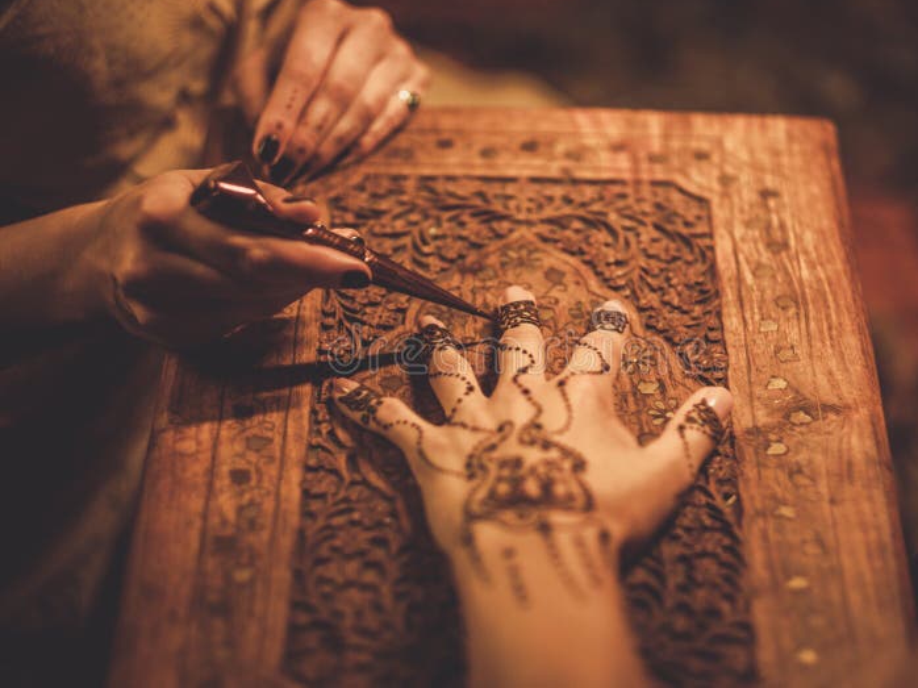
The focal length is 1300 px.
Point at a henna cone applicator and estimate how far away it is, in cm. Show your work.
Location: (259, 217)
Opposite edges: (201, 183), (491, 317)
Span in the image = √((491 − 201)² + (317 − 183)²) = 319 px
Actual span ≈ 13.5 cm
Distance = focal length × actual span / span in the image = 1300 × 13.5 / 319 = 55.0 cm
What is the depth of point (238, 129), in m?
0.713
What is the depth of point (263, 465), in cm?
58.5
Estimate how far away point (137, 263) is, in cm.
55.6
